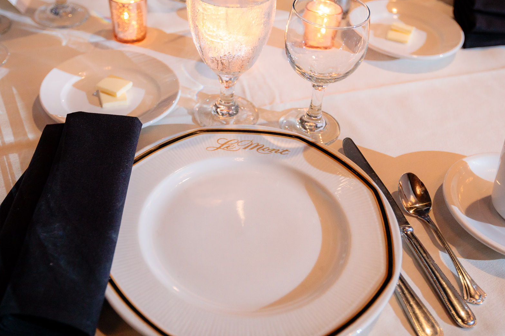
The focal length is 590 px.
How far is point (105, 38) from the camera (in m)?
0.83
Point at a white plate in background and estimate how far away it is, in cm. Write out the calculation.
Position in the image: (100, 65)
Edge pixels: (41, 85), (179, 85)
Span in the image = 179 − 41 = 138 px
Actual span ≈ 16.6 cm
Distance = focal length × actual span / span in the image = 590 × 16.6 / 138 = 71.0 cm
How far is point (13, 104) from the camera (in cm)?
70.6
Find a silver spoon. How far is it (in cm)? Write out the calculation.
Position in the image: (422, 211)
Edge pixels: (402, 175), (481, 304)
Span in the image = √((481 − 402)² + (304 − 175)²) = 151 px
Actual span ≈ 15.0 cm
Distance = focal length × actual span / span in the image = 590 × 15.0 / 151 = 58.6 cm
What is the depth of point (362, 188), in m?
0.56
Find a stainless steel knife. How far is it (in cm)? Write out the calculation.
Position in the image: (417, 247)
Edge pixels: (346, 138), (470, 327)
Span in the image = √((470 − 346)² + (327 − 138)²) = 226 px
Actual span ≈ 20.2 cm
Distance = focal length × actual span / span in the image = 590 × 20.2 / 226 = 52.7 cm
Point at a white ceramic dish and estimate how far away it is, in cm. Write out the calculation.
Position in the image: (252, 247)
Edge pixels: (118, 239), (400, 255)
Span in the image = √((400 − 118)² + (255 − 239)²) = 282 px
Actual span ≈ 25.1 cm
Distance = focal length × actual span / span in the image = 590 × 25.1 / 282 = 52.5 cm
